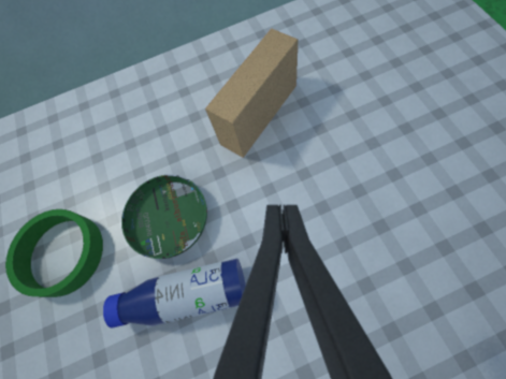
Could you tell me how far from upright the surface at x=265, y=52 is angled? About 90°
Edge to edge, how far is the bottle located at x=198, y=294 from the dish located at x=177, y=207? About 2 cm
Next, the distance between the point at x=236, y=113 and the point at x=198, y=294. About 17 cm
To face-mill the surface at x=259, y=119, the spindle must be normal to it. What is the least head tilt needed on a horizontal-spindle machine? About 0°
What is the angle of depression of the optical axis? About 68°
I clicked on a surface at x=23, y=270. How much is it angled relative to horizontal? About 90°
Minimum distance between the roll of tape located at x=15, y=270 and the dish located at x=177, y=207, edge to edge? About 3 cm
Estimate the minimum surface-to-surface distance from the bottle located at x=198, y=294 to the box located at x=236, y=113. About 12 cm
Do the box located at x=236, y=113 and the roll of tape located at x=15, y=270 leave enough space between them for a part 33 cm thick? No
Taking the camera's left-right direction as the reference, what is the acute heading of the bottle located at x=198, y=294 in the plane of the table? About 12°
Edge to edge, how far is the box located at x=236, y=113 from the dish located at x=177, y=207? About 6 cm
